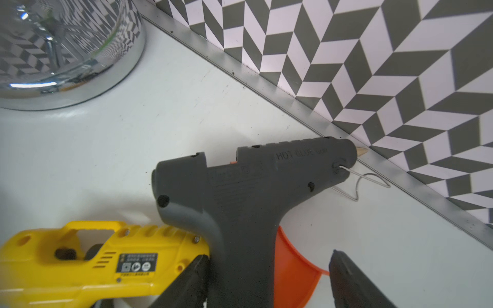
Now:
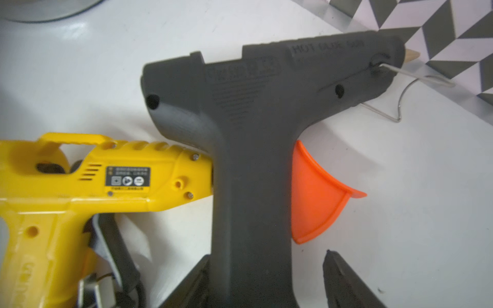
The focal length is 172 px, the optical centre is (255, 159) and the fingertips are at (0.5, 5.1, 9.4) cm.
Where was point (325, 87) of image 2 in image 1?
[300, 185]
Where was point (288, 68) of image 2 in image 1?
[273, 171]
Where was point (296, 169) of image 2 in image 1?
[277, 252]
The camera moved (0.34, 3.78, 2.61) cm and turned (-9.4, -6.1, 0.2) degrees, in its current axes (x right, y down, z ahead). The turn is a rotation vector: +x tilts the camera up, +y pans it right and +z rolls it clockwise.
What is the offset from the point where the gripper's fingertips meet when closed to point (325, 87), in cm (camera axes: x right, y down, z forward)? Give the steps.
Same point in image 1: (300, 185)
Lens distortion: small, but non-square pixels can throw off triangulation
Depth ≈ 9.9 cm
Right of the camera ≈ 4.0 cm
Down from the camera ≈ -3.9 cm
Offset = (right, down, depth) − fingertips = (4.0, -3.9, 9.9) − (0.5, 5.1, 9.4) = (3.5, -9.0, 0.5) cm
Is that point where the fingertips would close? no
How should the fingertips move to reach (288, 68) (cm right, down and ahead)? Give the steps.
Same point in image 1: (273, 171)
Lens distortion: small, but non-square pixels can throw off triangulation
Depth ≈ 9.2 cm
Right of the camera ≈ 1.8 cm
Down from the camera ≈ -4.5 cm
Offset = (right, down, depth) − fingertips = (1.8, -4.5, 9.2) − (0.5, 5.1, 9.4) = (1.3, -9.6, -0.2) cm
Is that point where the fingertips would close? no
